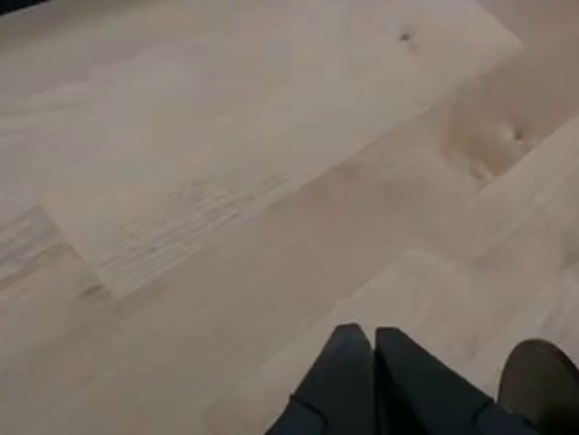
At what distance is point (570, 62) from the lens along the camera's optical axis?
0.297 m

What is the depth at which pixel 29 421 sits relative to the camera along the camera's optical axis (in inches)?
6.17

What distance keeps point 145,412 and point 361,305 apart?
3.02 inches

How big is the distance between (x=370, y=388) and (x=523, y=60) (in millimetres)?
258

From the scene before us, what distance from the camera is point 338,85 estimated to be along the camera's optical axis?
0.252 meters

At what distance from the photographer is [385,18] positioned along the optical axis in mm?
283

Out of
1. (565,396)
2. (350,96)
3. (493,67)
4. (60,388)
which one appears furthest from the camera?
(493,67)

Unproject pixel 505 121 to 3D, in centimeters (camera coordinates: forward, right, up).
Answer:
(26.1, 9.8, 4.3)

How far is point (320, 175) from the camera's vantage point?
0.223 meters

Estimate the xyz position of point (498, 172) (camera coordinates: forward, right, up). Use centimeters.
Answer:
(24.3, 8.9, 1.9)

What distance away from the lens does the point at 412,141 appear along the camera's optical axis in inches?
9.54

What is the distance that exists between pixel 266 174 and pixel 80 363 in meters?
0.092

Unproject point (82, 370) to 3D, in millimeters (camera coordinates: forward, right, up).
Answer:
(167, -59, -44)

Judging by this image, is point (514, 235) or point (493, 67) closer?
point (514, 235)

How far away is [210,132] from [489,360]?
130mm

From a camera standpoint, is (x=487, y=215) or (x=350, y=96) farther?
(x=350, y=96)

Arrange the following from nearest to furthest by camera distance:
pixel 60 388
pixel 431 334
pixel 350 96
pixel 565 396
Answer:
pixel 565 396 < pixel 60 388 < pixel 431 334 < pixel 350 96

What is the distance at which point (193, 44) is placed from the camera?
0.811ft

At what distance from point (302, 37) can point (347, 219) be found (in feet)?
0.313

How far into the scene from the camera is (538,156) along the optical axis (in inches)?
9.97

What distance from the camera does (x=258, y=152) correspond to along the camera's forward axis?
22.3 cm

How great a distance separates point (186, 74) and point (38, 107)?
56mm
